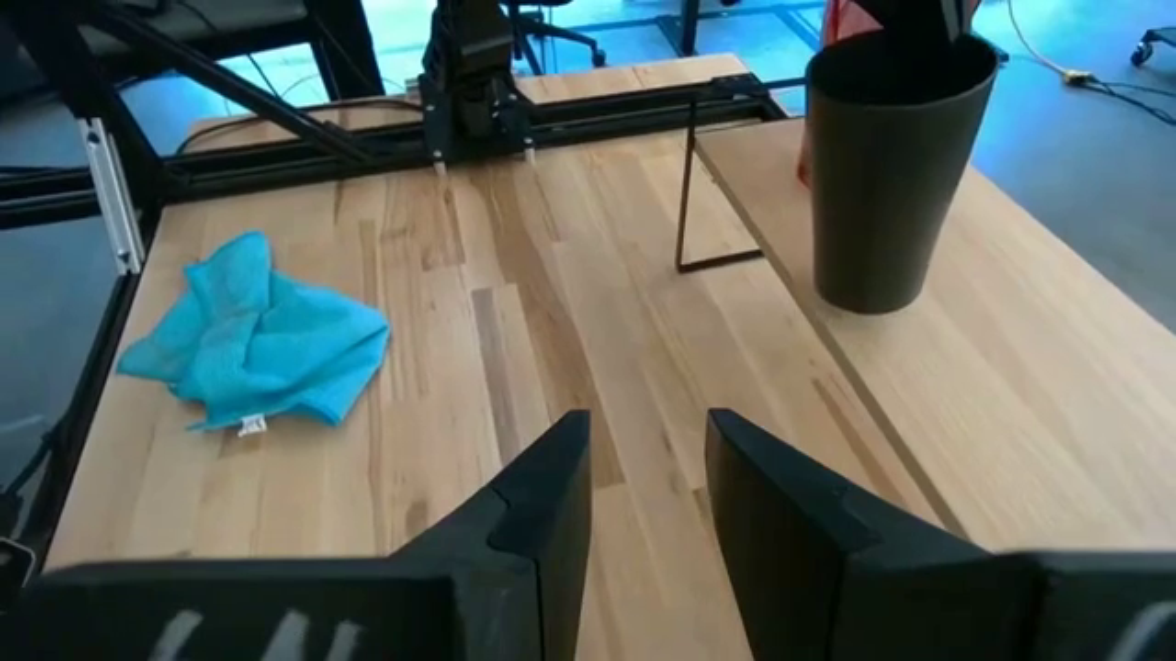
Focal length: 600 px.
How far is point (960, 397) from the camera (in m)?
0.321
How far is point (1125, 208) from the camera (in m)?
2.002
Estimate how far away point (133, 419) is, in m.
0.484
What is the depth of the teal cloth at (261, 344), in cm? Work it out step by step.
Physical size ≈ 14.0 cm
Opposite edges: (205, 428), (302, 283)
Size in the image = √((302 − 205)² + (428 − 283)²) = 174 px
Distance from the camera = focal length × physical size / size in the image = 600 × 14.0 / 174 = 48.3 cm
